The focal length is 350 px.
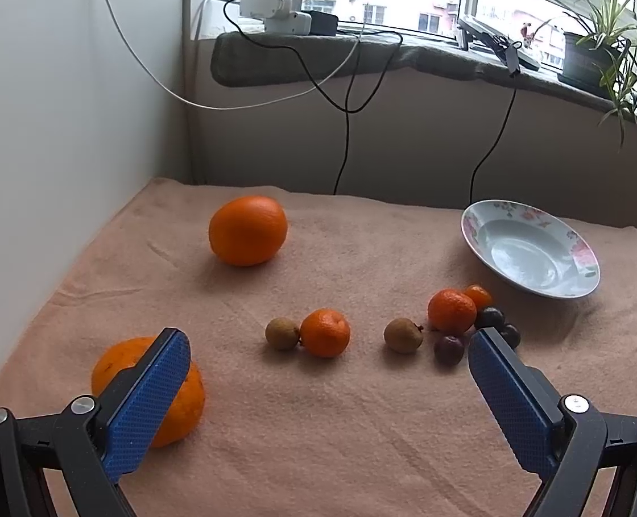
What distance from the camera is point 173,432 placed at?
6.69 inches

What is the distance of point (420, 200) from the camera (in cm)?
58.0

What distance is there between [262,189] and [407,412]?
1.063 feet

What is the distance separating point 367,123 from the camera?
0.506 metres

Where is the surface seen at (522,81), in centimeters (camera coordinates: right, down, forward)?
(33.1, -28.2, 44.3)

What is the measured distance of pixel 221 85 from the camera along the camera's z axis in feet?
1.606

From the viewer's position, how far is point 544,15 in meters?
0.897

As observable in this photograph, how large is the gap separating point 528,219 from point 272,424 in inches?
14.90

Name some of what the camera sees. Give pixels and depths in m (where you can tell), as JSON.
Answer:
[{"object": "big orange", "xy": [248, 230], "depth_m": 0.303}, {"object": "white board", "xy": [23, 80]}, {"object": "floral plate", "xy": [587, 251], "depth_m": 0.325}]

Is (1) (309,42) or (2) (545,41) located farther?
(2) (545,41)

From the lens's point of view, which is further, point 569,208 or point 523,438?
point 569,208

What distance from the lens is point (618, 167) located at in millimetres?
511

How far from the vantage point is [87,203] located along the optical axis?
307mm

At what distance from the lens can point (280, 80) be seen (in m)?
0.478

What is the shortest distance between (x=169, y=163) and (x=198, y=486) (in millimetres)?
461

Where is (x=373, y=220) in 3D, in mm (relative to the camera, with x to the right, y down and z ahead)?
(63, -43, 397)

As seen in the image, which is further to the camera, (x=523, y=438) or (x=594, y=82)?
(x=594, y=82)

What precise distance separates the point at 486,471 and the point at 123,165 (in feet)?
1.529
